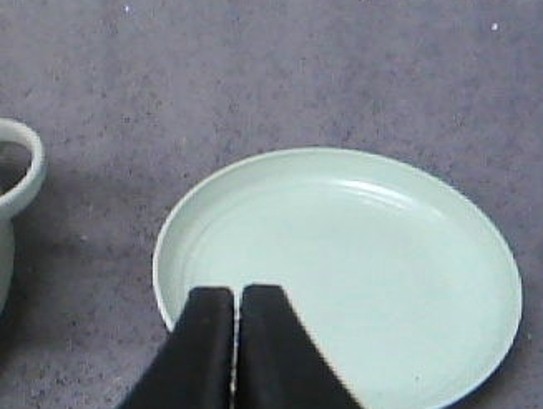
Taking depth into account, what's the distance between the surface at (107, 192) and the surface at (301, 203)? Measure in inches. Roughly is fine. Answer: 5 in
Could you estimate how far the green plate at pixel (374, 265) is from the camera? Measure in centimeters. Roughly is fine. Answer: 48 cm
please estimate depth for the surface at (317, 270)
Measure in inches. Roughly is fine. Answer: 19 in
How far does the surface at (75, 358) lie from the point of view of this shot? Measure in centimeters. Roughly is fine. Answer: 44 cm
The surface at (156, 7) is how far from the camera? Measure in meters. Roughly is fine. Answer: 0.73 m
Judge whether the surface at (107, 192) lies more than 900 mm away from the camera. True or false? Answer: false
